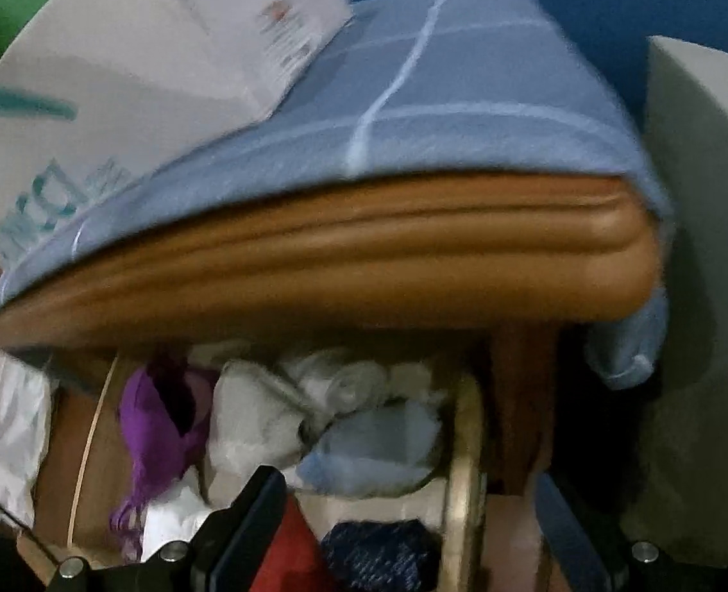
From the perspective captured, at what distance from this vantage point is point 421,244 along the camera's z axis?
87mm

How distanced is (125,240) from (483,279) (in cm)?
12.5

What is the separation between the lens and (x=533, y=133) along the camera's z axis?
0.264ft

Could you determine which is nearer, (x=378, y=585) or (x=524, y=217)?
(x=524, y=217)

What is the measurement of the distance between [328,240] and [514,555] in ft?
1.608

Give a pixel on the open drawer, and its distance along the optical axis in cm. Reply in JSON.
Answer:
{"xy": [461, 496], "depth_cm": 18.2}

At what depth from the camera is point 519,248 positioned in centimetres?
8.1

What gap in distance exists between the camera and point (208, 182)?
109 millimetres

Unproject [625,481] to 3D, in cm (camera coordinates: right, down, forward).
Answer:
(26.3, 18.0, 30.3)

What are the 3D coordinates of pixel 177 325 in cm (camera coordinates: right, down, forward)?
(-6.4, 0.8, 12.4)

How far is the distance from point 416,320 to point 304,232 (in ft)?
0.116

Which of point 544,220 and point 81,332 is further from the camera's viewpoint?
point 81,332

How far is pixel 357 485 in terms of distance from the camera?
0.789 ft

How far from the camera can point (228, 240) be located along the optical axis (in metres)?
0.106

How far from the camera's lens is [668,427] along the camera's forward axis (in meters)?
0.216

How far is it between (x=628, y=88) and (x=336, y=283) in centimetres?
47.0

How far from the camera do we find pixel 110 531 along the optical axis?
0.972 feet

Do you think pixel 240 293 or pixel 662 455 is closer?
pixel 240 293
